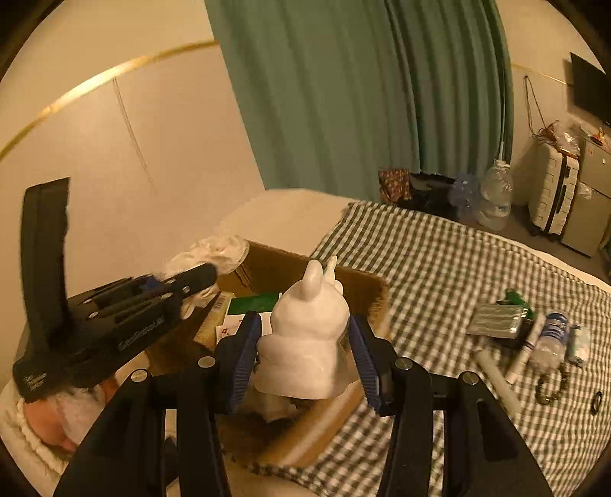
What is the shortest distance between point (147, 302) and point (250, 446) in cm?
24.7

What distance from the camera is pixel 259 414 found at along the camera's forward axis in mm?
248

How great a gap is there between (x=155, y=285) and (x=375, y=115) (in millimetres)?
1535

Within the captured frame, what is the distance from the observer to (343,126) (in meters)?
1.005

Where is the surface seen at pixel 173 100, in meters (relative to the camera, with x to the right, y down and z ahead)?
(-0.337, -0.400, 0.436)

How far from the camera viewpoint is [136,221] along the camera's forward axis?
18.59 inches

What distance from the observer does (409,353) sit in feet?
0.979

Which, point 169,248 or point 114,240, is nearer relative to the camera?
point 114,240

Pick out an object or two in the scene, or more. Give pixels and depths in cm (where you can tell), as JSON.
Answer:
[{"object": "foil pack", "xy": [496, 325], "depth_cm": 24.9}, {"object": "white bear figurine", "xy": [305, 337], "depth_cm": 9.9}, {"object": "bead bracelet", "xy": [550, 389]}, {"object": "small bottle", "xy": [550, 337]}, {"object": "checked cloth", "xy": [438, 260], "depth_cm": 39.6}]

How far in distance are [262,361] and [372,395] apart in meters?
0.053

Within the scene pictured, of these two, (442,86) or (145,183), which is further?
(442,86)

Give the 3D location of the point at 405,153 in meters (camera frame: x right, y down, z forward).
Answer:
(0.836, -0.856, 1.713)

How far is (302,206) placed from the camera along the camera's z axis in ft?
2.101

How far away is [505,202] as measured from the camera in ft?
3.407

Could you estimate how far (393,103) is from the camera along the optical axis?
1400 mm

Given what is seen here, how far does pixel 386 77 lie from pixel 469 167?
1001 millimetres

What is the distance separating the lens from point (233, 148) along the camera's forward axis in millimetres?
627
